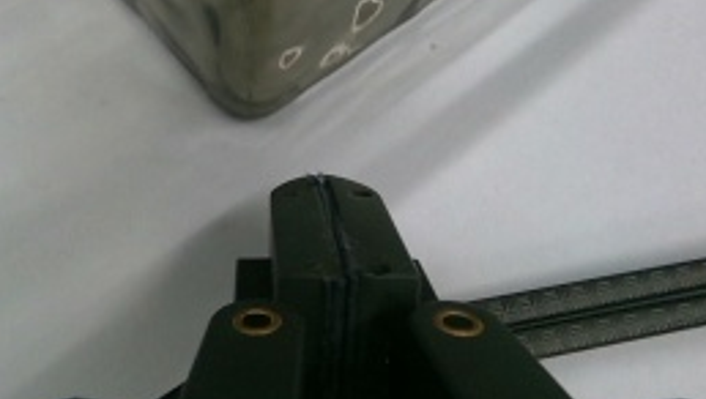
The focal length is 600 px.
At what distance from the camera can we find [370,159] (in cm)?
12.5

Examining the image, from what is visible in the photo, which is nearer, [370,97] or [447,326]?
[447,326]

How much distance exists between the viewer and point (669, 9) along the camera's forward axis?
151mm

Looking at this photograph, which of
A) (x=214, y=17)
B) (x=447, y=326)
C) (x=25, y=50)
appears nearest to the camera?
(x=447, y=326)

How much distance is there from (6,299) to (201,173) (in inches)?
1.73

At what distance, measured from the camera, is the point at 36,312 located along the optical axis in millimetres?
103

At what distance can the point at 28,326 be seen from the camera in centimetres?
10.2

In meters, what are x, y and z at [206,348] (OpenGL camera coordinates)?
(-0.016, -0.017, -0.065)

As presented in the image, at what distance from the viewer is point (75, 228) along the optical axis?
111 mm

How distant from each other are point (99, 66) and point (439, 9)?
0.259 feet

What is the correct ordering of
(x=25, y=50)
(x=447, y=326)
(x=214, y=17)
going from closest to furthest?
(x=447, y=326), (x=214, y=17), (x=25, y=50)

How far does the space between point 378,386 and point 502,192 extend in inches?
2.36

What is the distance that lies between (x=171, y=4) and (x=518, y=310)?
0.083 metres

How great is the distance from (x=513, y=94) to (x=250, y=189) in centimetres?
6.2

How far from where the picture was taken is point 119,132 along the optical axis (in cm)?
11.9

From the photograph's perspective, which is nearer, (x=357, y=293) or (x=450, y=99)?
(x=357, y=293)

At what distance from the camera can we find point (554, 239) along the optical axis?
12.4cm

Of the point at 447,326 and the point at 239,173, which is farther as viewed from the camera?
the point at 239,173

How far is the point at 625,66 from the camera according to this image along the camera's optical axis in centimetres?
14.3

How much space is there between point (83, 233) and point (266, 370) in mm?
66

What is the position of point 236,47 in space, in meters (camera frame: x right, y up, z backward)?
(-0.021, 0.027, -0.105)

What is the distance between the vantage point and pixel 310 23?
10.5 cm

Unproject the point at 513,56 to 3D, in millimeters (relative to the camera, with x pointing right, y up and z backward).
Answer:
(36, 33, -140)
